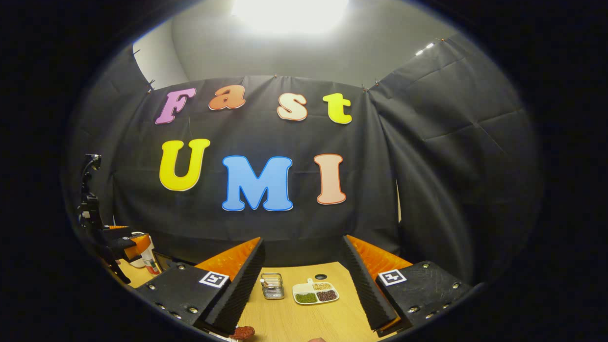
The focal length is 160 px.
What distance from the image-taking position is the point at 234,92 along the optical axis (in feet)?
2.679

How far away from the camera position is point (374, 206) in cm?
76.0

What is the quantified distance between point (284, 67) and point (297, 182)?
1264 millimetres

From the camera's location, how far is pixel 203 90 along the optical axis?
2.540 ft

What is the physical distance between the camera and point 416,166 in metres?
0.642

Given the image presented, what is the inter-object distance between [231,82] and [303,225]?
1.107 meters

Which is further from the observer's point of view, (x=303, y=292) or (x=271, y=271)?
(x=271, y=271)

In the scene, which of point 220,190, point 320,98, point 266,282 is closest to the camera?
point 266,282

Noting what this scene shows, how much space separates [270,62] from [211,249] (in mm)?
1827

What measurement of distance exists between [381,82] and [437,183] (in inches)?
33.28

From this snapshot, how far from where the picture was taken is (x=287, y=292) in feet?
1.359

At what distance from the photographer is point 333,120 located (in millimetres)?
876

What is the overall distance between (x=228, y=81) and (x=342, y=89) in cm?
80.3

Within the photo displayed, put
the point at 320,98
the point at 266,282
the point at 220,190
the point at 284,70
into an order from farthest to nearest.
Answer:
the point at 284,70 → the point at 320,98 → the point at 220,190 → the point at 266,282

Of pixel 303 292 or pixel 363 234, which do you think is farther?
pixel 363 234

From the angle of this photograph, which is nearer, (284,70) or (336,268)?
(336,268)

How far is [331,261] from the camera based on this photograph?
27.10 inches

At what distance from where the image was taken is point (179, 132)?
2.248 feet

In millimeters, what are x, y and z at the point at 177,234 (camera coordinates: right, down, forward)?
(-680, 387, 575)

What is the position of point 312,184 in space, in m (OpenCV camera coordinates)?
(0.042, 0.077, 0.766)

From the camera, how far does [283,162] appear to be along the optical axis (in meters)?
0.764

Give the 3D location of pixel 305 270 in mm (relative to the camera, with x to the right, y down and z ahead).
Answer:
(10, 529, 608)
